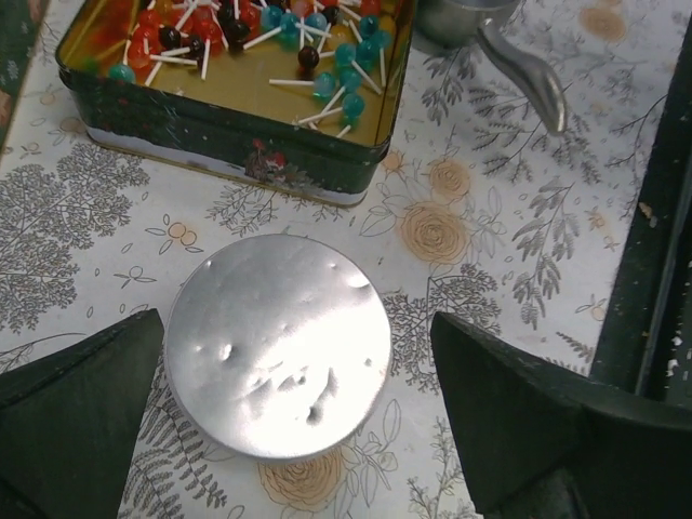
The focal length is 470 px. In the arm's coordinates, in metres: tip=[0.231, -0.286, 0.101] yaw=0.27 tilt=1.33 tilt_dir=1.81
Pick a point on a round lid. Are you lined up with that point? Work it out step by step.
Round lid: at (278, 332)
Spot straight below the gripper: (286, 340)
Offset right in the picture ≈ -0.003 m
Offset up in the picture ≈ 0.003 m
Picture right, in the arm's axes = (cos(yaw), sin(yaw)) = (cos(0.27), sin(0.27)) = (0.964, 0.267)
Picture up, in the arm's axes = (-sin(yaw), cos(yaw)) = (-0.267, 0.964)
Move = offset right × picture right + offset up × picture up = -0.003 × (0.964, 0.267) + 0.003 × (-0.267, 0.964) = (-0.004, 0.002) m
Target = tip + move = (0.231, -0.286) + (-0.004, 0.002) = (0.227, -0.284) m
Distance to move = √((-0.004)² + 0.002²) = 0.004 m
Lined up (within 0.02 m)? 0.004 < 0.02, so yes
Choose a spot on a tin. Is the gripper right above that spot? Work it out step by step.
Tin: at (214, 140)
Spot straight below the gripper: (286, 340)
Offset right in the picture ≈ -0.036 m
Offset up in the picture ≈ 0.116 m
Picture right, in the arm's axes = (cos(yaw), sin(yaw)) = (cos(0.27), sin(0.27)) = (0.964, 0.267)
Picture up, in the arm's axes = (-sin(yaw), cos(yaw)) = (-0.267, 0.964)
Move = offset right × picture right + offset up × picture up = -0.036 × (0.964, 0.267) + 0.116 × (-0.267, 0.964) = (-0.066, 0.102) m
Target = tip + move = (0.231, -0.286) + (-0.066, 0.102) = (0.165, -0.184) m
Distance to move = √((-0.066)² + 0.102²) = 0.121 m
Lined up (within 0.02 m)? 0.121 ≥ 0.02, so no
